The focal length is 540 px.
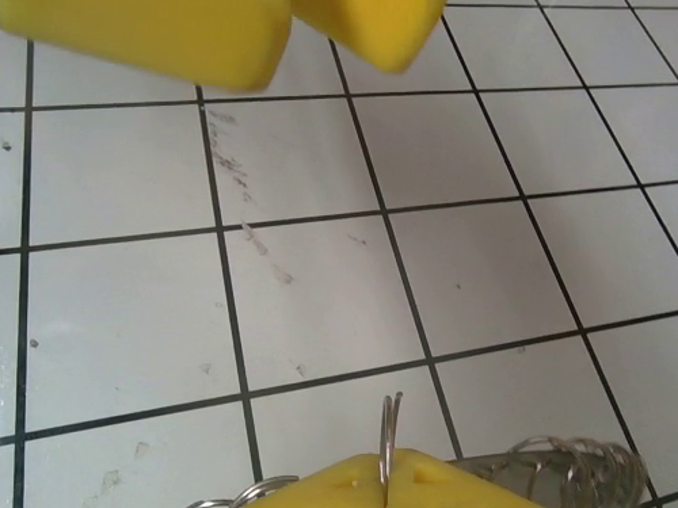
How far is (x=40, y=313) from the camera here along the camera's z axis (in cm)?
27.4

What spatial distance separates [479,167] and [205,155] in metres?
0.18

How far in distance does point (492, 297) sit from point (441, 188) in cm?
8.2

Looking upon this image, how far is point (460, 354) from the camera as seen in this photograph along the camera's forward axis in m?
0.29

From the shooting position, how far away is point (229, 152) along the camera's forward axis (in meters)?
0.34

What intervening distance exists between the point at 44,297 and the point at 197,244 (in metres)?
0.08

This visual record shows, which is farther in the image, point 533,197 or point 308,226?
point 533,197

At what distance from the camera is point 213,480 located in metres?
0.24

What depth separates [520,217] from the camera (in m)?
0.35

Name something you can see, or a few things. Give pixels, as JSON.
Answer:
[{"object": "keyring", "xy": [389, 436]}]

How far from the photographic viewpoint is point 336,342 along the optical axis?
0.29m

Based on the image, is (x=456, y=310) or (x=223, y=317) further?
(x=456, y=310)

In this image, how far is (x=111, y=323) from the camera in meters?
0.28

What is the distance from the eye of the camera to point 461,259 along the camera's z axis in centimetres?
32.7

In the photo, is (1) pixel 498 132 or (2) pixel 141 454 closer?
(2) pixel 141 454

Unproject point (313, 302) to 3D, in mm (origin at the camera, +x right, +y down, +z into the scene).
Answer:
(-13, 27, 298)

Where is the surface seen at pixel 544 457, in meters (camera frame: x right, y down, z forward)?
(0.109, 0.107, 0.270)
